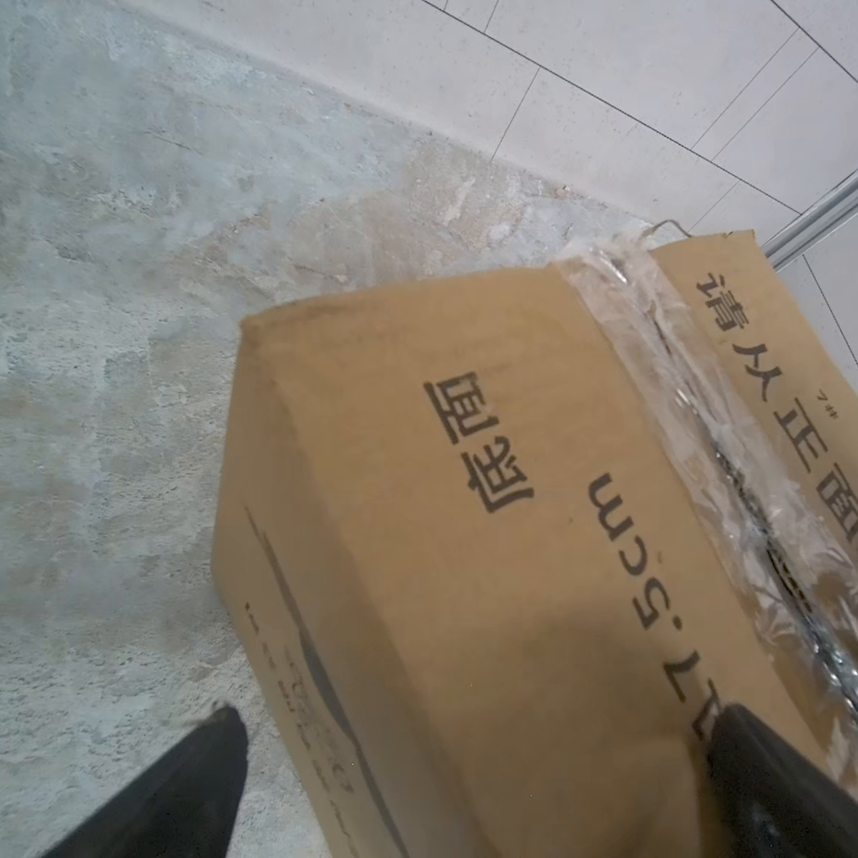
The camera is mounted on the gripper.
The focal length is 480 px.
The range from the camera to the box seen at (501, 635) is 7.9 cm.
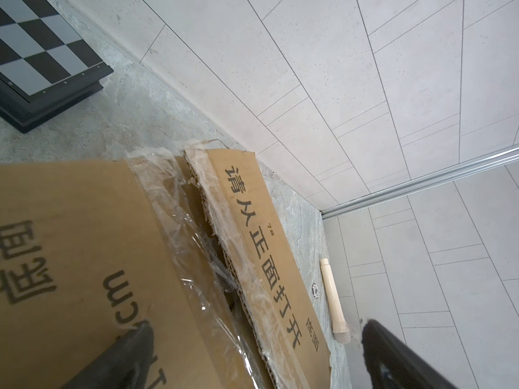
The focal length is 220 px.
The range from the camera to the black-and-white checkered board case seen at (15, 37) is 21.8 cm.
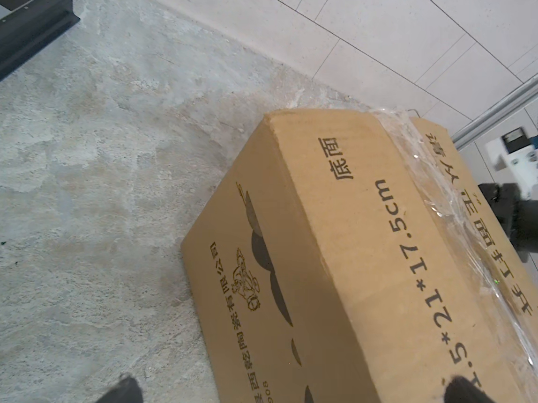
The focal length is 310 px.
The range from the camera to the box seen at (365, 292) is 14.7 cm.
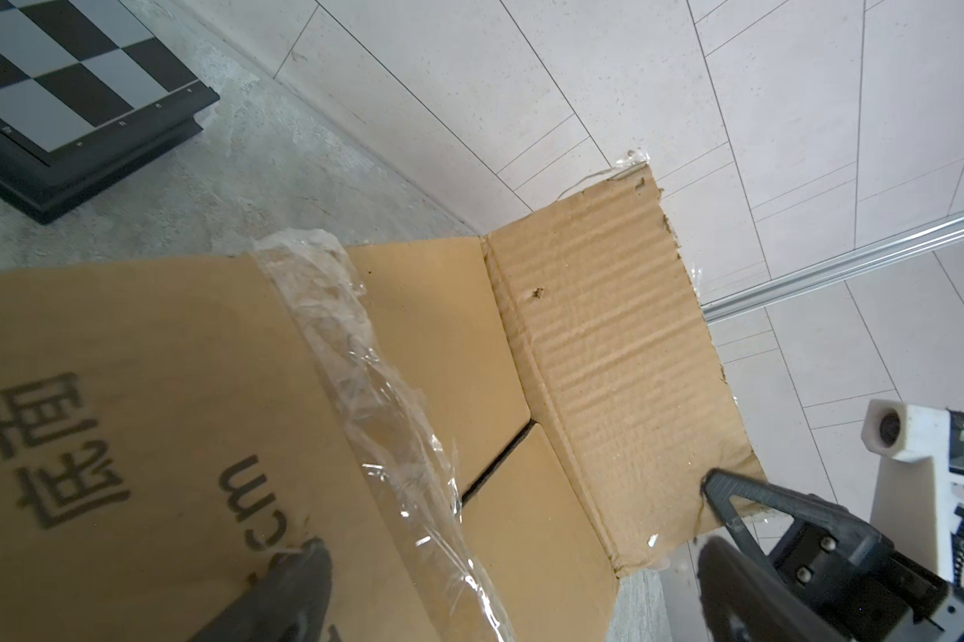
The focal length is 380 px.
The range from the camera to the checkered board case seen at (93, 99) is 21.3 cm.
